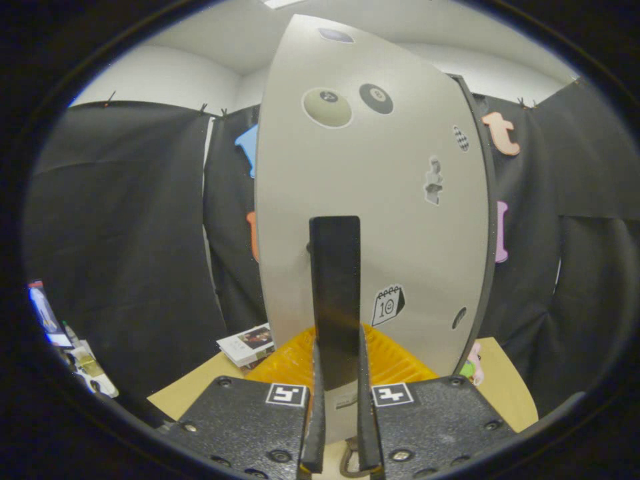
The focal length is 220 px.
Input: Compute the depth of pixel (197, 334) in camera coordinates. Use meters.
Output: 0.919
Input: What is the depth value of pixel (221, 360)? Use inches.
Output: 26.7
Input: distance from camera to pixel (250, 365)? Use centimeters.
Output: 58.7
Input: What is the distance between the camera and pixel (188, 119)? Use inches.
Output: 34.2
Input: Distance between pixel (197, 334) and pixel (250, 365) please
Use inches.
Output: 21.9
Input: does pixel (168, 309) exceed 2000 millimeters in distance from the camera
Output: No.
